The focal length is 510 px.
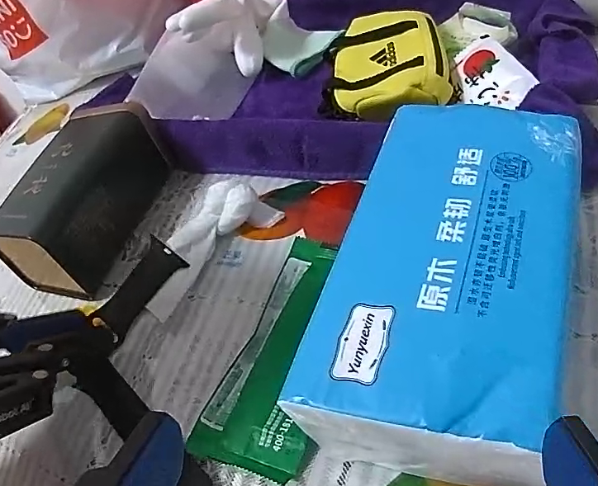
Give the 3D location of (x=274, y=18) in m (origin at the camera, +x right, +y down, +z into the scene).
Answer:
(-0.024, -0.190, 0.401)

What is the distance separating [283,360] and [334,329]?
66 mm

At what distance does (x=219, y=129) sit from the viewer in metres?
0.314

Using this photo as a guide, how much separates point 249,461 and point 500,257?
12.9 centimetres

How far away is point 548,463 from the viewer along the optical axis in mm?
100

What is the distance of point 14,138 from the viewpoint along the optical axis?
0.544 meters

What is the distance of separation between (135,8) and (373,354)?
0.483m

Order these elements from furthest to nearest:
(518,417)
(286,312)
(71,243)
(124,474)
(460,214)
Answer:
(71,243) > (286,312) > (460,214) > (518,417) > (124,474)

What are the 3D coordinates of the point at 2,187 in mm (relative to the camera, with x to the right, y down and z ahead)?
(-315, -63, 469)

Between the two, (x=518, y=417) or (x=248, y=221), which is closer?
(x=518, y=417)

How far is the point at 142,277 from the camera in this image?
27.3 centimetres

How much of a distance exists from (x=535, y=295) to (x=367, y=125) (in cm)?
15.0

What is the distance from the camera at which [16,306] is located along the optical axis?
1.083 ft

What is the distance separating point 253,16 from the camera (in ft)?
1.294

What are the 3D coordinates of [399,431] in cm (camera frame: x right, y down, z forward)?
(2.9, 5.6, 14.1)

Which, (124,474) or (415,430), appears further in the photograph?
(415,430)

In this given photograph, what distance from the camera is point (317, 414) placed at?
15.3 cm

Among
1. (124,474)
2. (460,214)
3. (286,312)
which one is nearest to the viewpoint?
(124,474)

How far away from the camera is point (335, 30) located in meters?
0.435

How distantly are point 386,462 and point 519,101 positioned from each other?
0.676 ft

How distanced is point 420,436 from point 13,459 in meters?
0.235

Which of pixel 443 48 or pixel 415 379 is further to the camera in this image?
pixel 443 48

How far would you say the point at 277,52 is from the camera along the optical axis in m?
0.395
